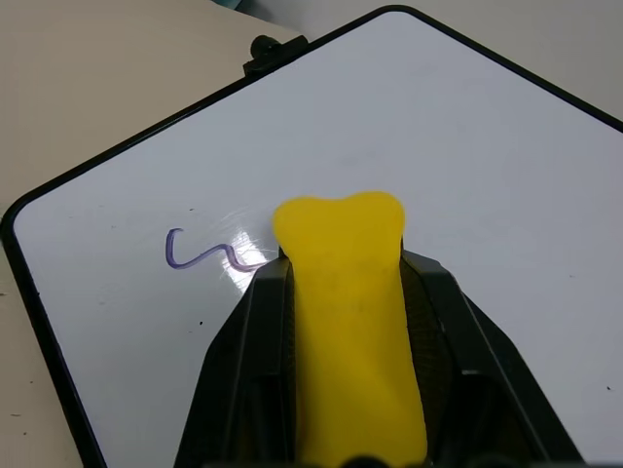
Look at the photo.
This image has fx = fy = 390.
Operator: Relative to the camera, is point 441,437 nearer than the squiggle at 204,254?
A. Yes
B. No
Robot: A
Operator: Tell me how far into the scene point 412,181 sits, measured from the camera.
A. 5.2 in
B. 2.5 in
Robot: A
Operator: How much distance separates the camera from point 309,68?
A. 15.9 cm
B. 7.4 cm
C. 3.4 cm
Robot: A
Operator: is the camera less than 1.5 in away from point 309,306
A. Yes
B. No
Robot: B
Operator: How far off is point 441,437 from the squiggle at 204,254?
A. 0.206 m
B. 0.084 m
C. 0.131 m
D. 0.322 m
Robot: B
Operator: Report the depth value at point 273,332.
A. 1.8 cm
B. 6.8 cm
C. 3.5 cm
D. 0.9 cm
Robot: B
